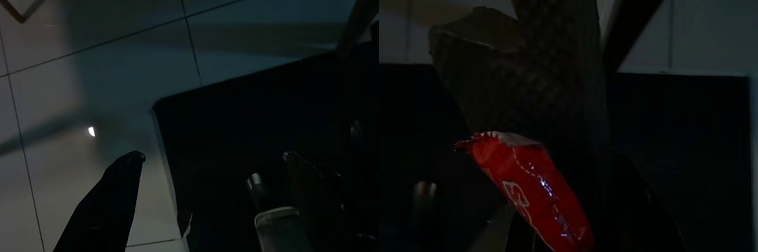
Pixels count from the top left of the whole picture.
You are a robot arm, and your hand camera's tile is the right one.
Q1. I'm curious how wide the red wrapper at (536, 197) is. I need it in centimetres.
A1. About 1.1 cm, judging by the image.

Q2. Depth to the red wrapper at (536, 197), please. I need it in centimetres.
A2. Maybe 5.7 cm.

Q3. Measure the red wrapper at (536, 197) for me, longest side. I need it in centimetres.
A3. Estimated 3.2 cm.

